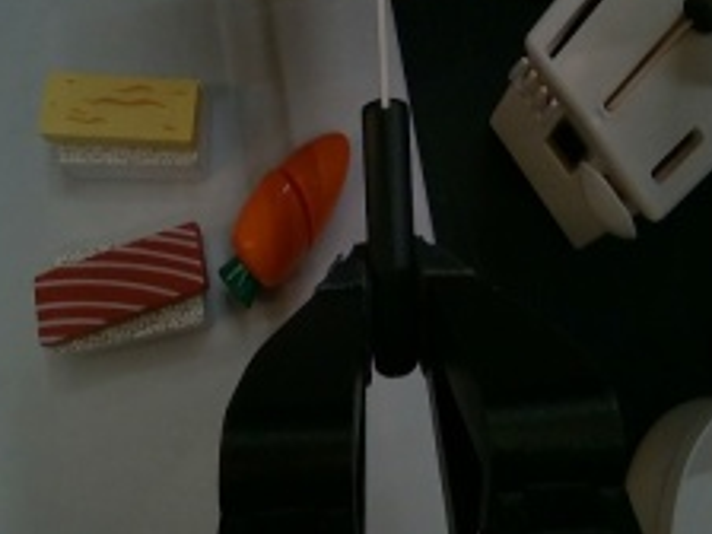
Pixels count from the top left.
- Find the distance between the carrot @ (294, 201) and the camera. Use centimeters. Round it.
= 25
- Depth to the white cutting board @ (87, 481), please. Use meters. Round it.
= 0.25
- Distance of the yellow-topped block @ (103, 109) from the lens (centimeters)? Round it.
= 26
